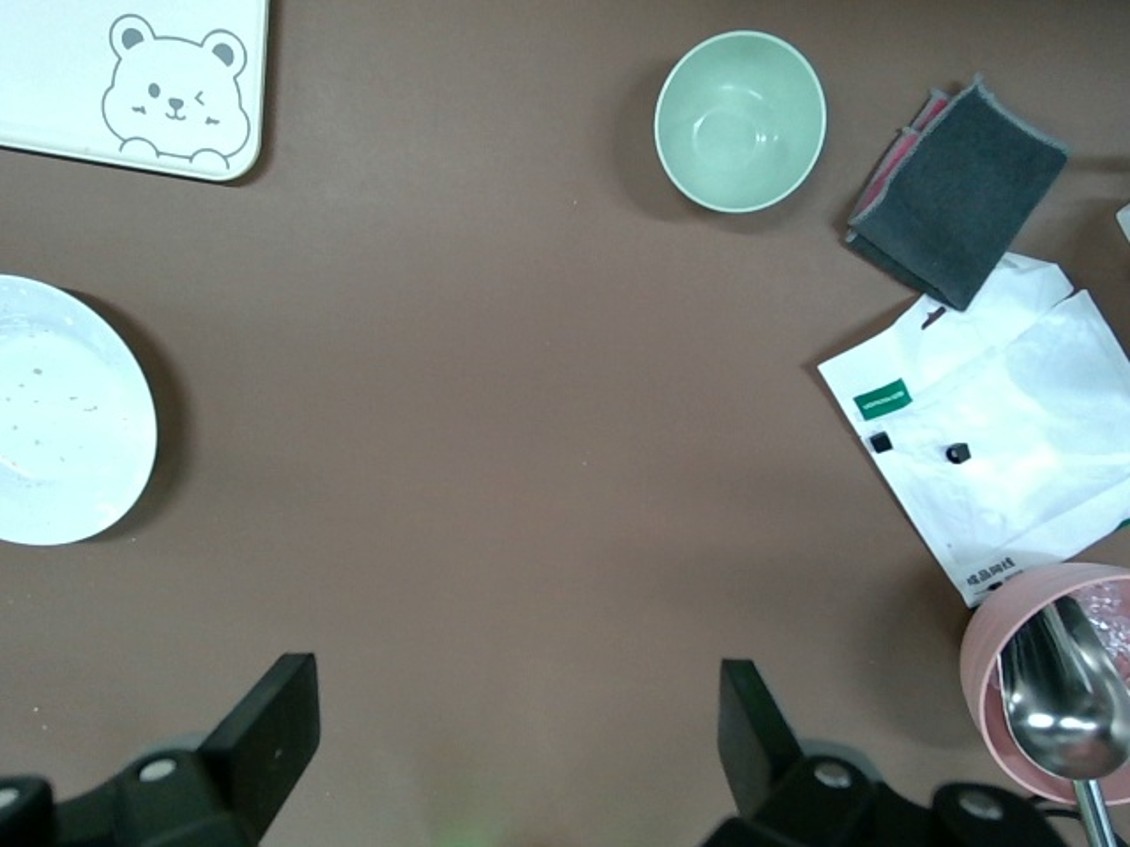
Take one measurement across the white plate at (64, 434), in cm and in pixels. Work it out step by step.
Real size ≈ 20.5 cm
Edges: (78, 300), (78, 540)
Apparent size = 540 - 300 = 240 px
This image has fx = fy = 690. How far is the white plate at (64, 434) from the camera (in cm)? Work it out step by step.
Depth = focal length · real size / apparent size = 690 · 20.5 / 240 = 58.9 cm
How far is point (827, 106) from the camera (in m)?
0.527
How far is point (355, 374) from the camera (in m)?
0.575
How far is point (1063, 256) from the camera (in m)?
0.545
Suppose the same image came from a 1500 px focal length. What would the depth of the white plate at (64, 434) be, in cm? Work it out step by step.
Depth = focal length · real size / apparent size = 1500 · 20.5 / 240 = 128.1 cm
